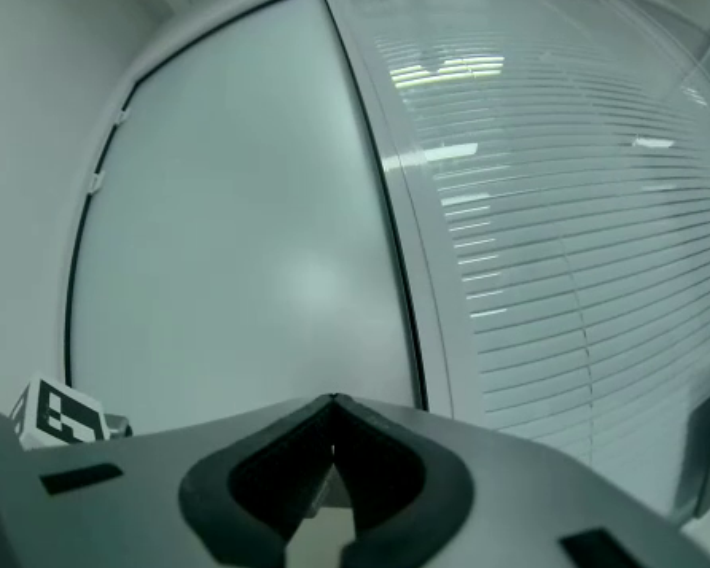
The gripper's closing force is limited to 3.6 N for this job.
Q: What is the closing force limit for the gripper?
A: The closing force is limited to 3.6 N.
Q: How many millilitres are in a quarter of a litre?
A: 250 millilitres
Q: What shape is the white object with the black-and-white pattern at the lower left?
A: Like a cube
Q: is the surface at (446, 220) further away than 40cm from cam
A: No
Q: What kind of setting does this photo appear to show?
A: It shows an indoor space with pale walls and glass panels.
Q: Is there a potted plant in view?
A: No, there isn't.
